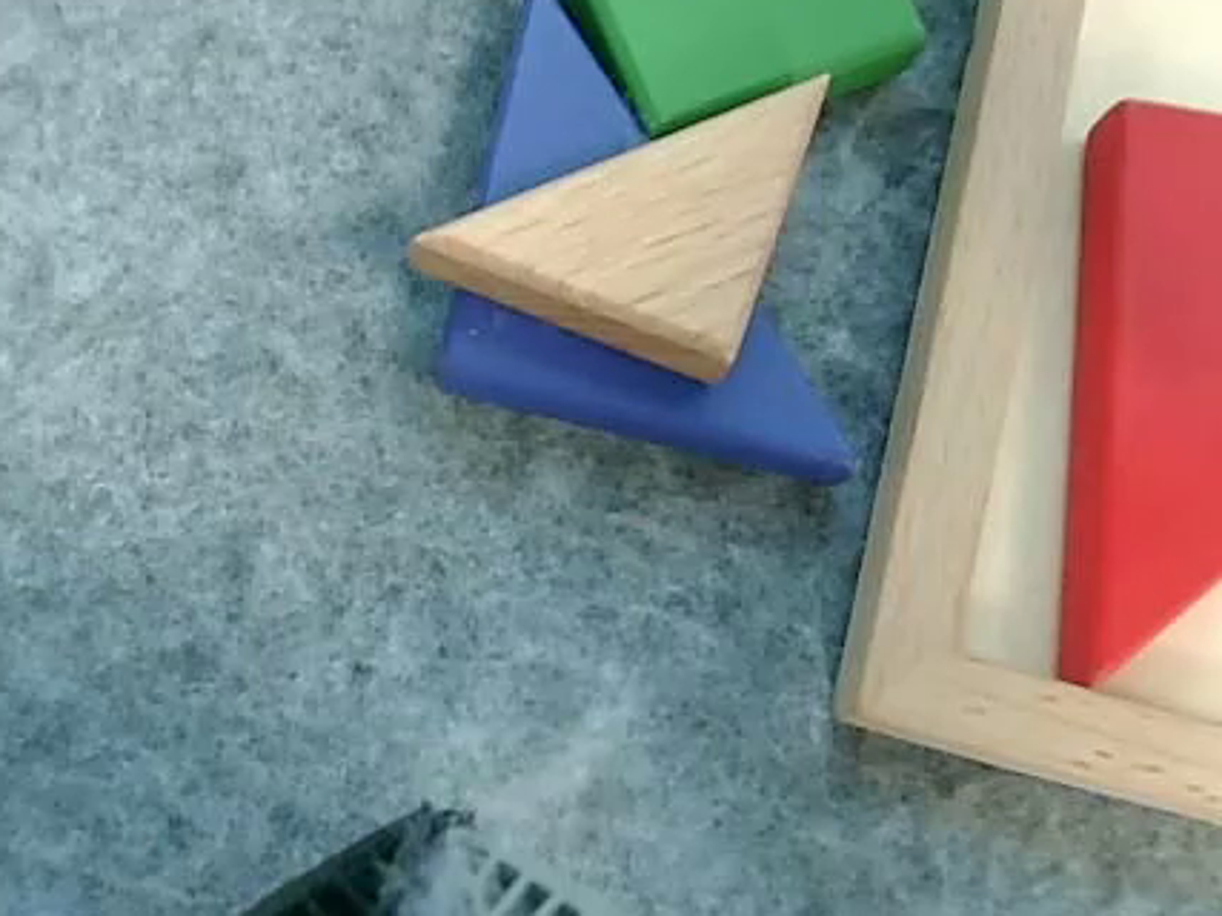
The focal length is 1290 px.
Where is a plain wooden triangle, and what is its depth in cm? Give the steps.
Position in the image: (642, 233)
Opposite edges: (613, 159), (701, 380)
Size in pixels = √((701 - 613)² + (380 - 159)²) = 238 px
Real size ≈ 2.4 cm
Distance = focal length · real size / size in pixels = 1290 · 2.4 / 238 = 13.0 cm
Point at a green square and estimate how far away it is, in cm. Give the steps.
Position in the image: (739, 24)
Opposite edges: (596, 50), (920, 50)
Size in pixels = 920 - 596 = 324 px
Real size ≈ 3.7 cm
Distance = focal length · real size / size in pixels = 1290 · 3.7 / 324 = 14.7 cm
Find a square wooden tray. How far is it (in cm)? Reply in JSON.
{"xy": [940, 508], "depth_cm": 14.0}
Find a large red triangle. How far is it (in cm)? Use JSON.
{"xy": [1200, 362], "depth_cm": 14.4}
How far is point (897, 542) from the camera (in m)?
0.139
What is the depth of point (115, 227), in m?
0.145
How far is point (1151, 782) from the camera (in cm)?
13.7
